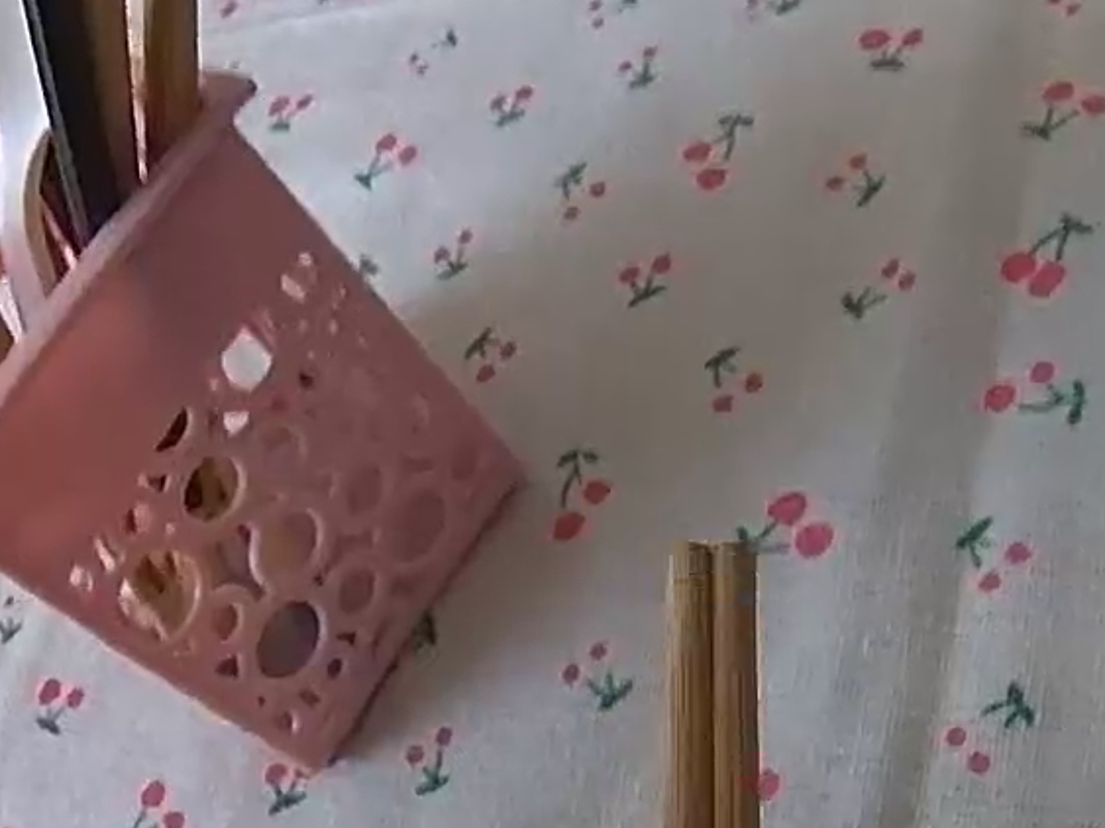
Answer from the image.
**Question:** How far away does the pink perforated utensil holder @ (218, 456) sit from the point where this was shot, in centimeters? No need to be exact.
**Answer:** 21cm

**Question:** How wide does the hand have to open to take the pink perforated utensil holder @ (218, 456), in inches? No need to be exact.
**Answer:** 3in

